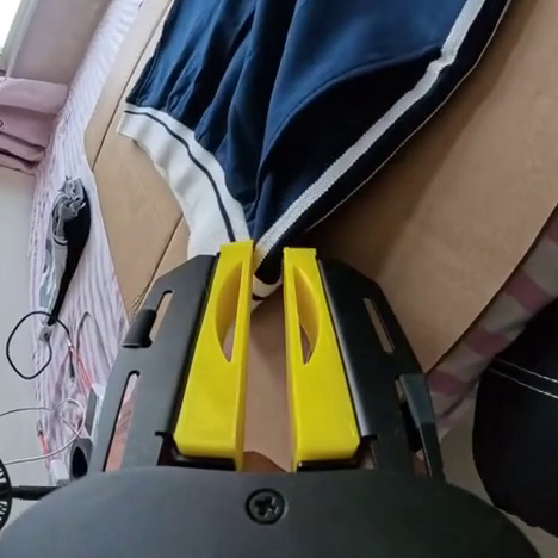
Operator: Please verify whether the lens is less than 50 inches from the surface at [36, 43].
Robot: No
Operator: Say how much deeper the surface at [163, 7] sits than the surface at [218, 154].
Robot: The surface at [163, 7] is farther by 18.6 inches.
Operator: what is distance of the surface at [87, 227] to the camera
Robot: Looks like 50.6 inches.
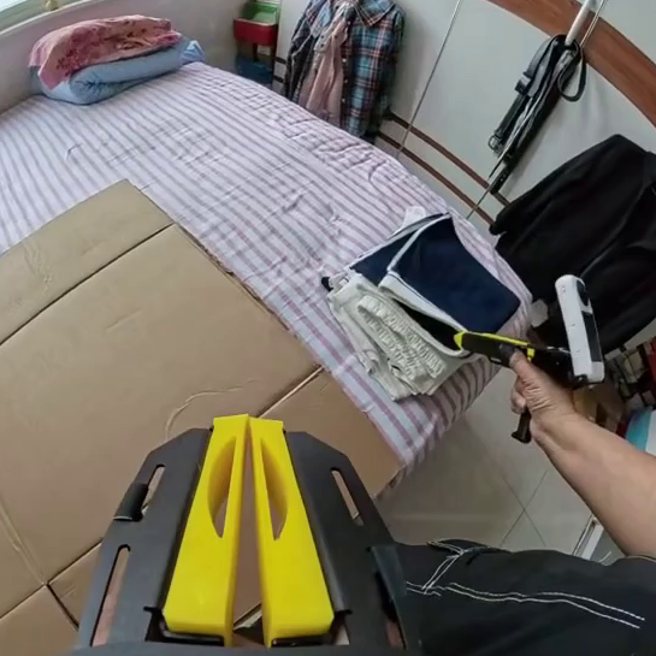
Operator: Please verify whether the lens is less than 20 inches from the surface at [49, 173].
Robot: No
Operator: Say how much deeper the surface at [385, 176] sits than the surface at [265, 281].
Robot: The surface at [385, 176] is farther by 18.0 inches.
Operator: what is distance of the surface at [483, 166] to the camera
Robot: Looks like 81.1 inches.
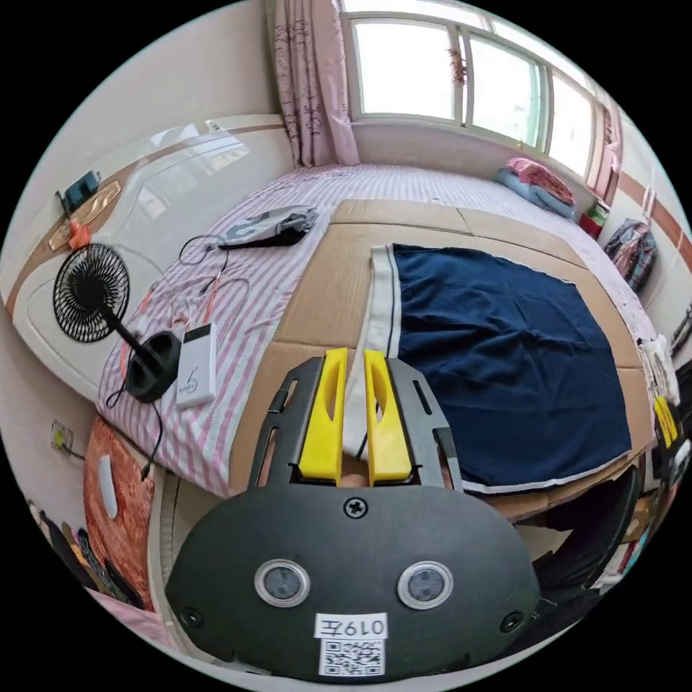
Operator: Please verify whether the lens is less than 11 inches from the surface at [491, 298].
Robot: No
Operator: Say how much deeper the surface at [230, 301] sits than the surface at [514, 421].
Robot: The surface at [230, 301] is farther by 15.9 inches.
Operator: what is distance of the surface at [370, 226] to the camera
Robot: Looks like 43.4 inches.
